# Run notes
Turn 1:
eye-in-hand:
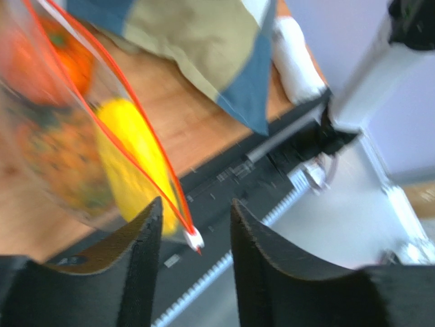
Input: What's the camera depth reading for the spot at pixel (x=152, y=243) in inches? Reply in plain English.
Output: Maybe 4.3 inches.
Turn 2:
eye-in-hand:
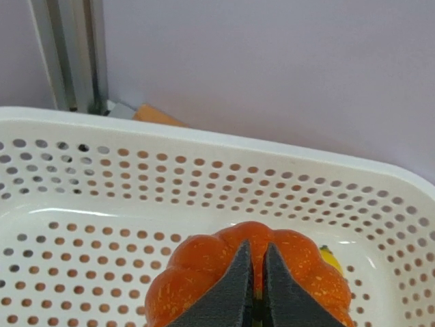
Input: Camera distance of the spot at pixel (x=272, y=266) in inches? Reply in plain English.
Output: It's roughly 4.7 inches from the lens.
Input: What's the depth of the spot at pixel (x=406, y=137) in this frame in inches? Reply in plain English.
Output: It's roughly 10.9 inches from the lens.
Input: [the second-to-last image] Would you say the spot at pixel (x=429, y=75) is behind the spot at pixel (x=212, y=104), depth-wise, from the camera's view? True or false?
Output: True
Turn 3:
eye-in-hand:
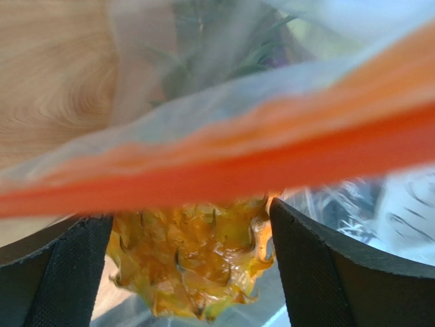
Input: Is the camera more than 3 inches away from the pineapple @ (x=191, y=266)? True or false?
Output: True
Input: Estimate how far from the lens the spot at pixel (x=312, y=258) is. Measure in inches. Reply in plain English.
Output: Around 3.9 inches.
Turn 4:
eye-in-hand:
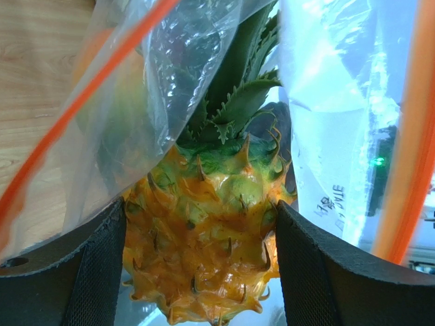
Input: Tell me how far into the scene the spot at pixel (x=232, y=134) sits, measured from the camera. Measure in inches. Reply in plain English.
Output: It's 5.0 inches away.
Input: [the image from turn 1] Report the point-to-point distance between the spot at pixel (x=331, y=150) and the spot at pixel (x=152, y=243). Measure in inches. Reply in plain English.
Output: Roughly 21.0 inches in a straight line.
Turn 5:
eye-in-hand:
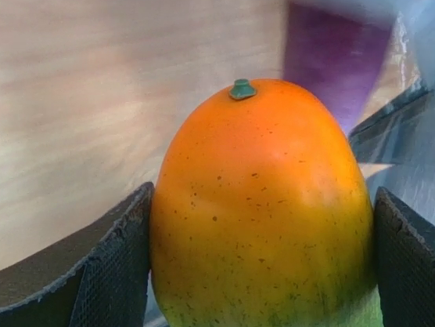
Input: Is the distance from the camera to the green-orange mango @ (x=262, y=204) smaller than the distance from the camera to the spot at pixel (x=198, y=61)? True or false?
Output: True
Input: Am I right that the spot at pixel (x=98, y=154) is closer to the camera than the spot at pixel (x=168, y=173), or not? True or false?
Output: False
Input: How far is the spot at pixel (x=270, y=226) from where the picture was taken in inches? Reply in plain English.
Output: Estimated at 4.7 inches.
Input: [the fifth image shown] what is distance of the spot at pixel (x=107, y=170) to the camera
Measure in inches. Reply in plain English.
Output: Estimated at 11.4 inches.
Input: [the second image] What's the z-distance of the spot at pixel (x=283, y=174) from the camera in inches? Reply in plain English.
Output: Around 11.4 inches.
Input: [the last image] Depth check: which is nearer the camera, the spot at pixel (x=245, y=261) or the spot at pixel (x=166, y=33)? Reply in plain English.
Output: The spot at pixel (x=245, y=261) is closer to the camera.
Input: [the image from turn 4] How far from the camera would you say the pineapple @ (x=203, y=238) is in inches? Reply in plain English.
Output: The depth is 4.5 inches.
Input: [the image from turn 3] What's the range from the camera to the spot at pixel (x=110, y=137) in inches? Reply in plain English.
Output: Estimated at 8.1 inches.
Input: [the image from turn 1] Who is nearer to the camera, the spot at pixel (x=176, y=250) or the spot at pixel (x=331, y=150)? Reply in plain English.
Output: That would be the spot at pixel (x=176, y=250).
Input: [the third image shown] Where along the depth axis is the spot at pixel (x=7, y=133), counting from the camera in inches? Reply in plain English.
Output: Depth: 6.4 inches.
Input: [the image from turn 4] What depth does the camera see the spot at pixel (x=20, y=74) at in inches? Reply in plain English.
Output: Its depth is about 10.5 inches.
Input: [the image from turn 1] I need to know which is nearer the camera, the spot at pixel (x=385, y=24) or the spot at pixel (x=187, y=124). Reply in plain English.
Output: the spot at pixel (x=385, y=24)
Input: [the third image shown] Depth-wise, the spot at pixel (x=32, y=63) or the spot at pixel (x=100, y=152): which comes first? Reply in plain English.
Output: The spot at pixel (x=32, y=63) is in front.
